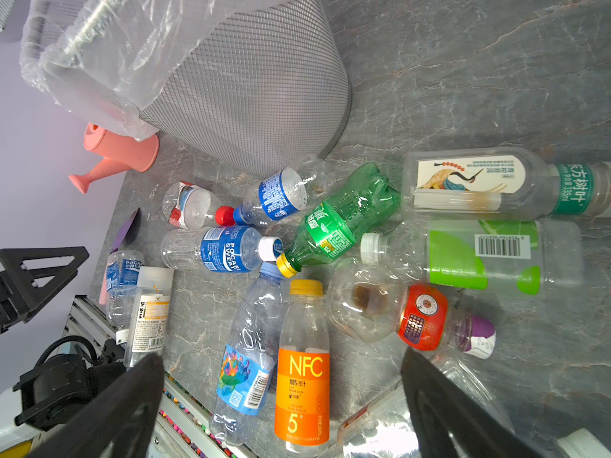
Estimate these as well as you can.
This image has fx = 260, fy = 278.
To grasp the green bottle @ <340, 221>, the jaws have to slide right.
For alignment with the orange NFC bottle @ <302, 368>, the direction of travel is right.
The gripper's remaining advance to be level with the orange NFC bottle @ <302, 368> is 11.1 cm.
